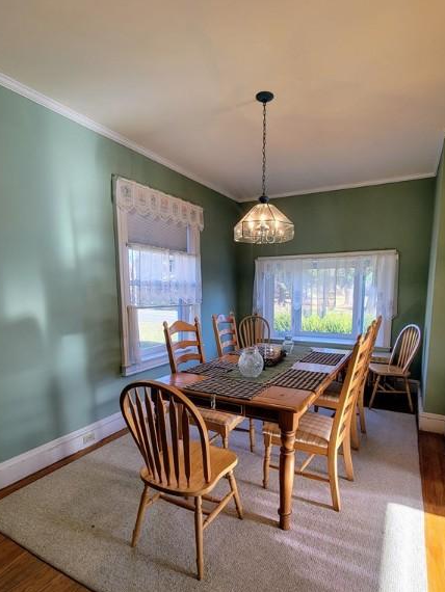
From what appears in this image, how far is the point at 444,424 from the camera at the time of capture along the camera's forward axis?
8.76 ft

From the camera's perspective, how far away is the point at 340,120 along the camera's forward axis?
2.67 m

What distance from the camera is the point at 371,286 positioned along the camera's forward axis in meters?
4.02

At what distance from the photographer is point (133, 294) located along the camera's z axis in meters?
3.12

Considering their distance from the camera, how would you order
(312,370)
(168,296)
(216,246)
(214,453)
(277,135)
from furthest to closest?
(216,246) → (168,296) → (277,135) → (312,370) → (214,453)

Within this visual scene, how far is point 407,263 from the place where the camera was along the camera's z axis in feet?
12.6

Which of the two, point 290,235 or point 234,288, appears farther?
point 234,288

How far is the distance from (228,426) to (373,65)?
7.61 feet

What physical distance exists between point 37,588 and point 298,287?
388 cm

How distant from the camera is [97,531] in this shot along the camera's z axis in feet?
5.51

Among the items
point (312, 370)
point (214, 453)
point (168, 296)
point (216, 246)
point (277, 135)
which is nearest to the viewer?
point (214, 453)

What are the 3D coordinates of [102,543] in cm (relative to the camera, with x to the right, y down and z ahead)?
(-62, 129, 159)

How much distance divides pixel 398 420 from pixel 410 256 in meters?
1.93

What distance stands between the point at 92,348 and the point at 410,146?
338 centimetres

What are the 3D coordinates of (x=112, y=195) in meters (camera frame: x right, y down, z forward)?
(-0.94, -0.84, 2.98)

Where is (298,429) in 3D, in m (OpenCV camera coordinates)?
(0.46, 0.81, 1.87)

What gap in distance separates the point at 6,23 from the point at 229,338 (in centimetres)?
315

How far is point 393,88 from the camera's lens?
2.25m

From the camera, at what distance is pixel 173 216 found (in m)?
3.57

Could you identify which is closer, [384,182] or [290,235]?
[290,235]

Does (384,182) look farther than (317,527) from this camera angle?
Yes

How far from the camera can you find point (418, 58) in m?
1.96

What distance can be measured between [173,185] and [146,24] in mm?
1902
